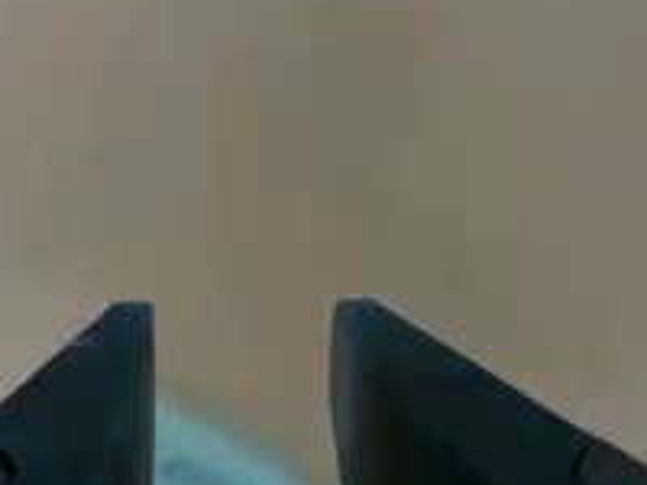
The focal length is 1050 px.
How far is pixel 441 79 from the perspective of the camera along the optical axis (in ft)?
0.591

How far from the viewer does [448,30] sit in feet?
0.587

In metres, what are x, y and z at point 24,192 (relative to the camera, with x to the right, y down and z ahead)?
(-0.052, -0.009, 0.177)

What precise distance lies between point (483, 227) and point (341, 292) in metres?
0.026

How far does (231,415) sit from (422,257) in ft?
0.141

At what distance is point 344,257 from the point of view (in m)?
0.184

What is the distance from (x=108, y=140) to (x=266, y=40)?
0.032m

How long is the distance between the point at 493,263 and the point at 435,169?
1.9cm

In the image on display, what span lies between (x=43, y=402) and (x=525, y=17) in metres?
0.125

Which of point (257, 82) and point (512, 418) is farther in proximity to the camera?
point (257, 82)

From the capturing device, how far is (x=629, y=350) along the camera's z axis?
0.628 ft

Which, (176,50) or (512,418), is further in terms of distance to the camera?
(176,50)

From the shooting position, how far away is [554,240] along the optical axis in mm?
187

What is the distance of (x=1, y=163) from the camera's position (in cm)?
17.6

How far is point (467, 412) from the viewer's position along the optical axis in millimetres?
82

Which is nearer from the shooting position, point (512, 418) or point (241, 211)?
point (512, 418)

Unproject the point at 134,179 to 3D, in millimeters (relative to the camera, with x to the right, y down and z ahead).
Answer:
(-33, -11, 178)

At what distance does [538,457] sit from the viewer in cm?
7.5

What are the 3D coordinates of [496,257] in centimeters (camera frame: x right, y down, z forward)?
(2.8, 0.2, 18.7)

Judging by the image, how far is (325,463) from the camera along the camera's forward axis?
0.190 m
